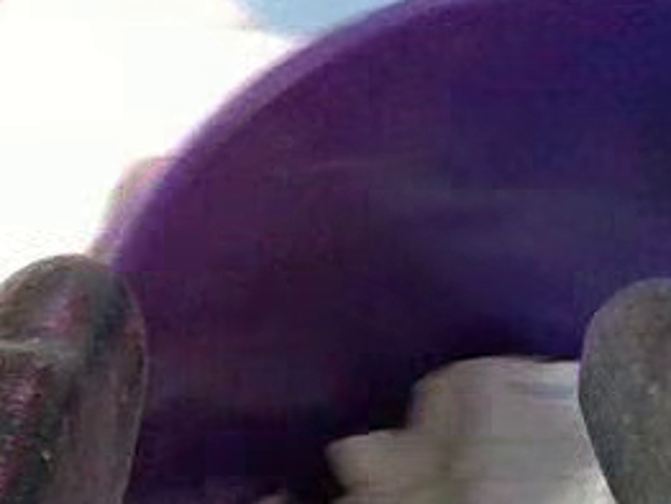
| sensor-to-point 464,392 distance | 419 mm |
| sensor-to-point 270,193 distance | 289 mm |
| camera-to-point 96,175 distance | 941 mm |
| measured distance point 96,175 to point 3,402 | 897 mm |
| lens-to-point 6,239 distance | 906 mm |
